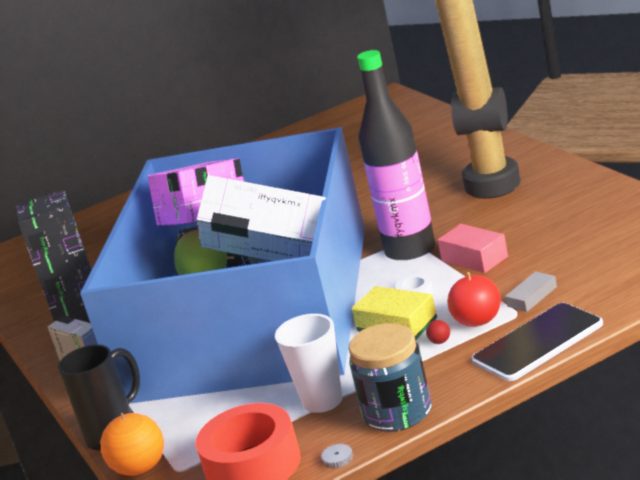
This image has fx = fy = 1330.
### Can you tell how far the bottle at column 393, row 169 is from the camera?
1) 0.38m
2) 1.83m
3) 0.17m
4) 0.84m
2) 1.83m

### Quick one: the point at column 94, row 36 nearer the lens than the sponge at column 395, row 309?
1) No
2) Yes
1) No

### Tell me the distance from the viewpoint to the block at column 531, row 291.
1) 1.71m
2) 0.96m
1) 1.71m

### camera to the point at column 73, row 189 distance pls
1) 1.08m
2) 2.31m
2) 2.31m

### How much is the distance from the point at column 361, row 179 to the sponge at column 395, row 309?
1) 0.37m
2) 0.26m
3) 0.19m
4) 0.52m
4) 0.52m

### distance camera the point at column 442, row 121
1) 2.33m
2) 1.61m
1) 2.33m

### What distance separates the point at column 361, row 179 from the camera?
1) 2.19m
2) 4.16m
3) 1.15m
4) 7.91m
1) 2.19m

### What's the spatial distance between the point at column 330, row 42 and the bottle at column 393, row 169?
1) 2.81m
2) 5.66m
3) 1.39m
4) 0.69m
4) 0.69m

